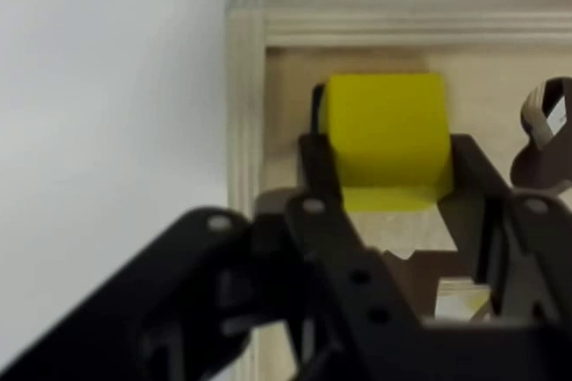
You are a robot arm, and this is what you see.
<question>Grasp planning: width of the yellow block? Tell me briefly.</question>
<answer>3.0 centimeters, roughly.</answer>
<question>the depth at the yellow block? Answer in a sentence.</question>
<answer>That's 16.0 centimeters.</answer>
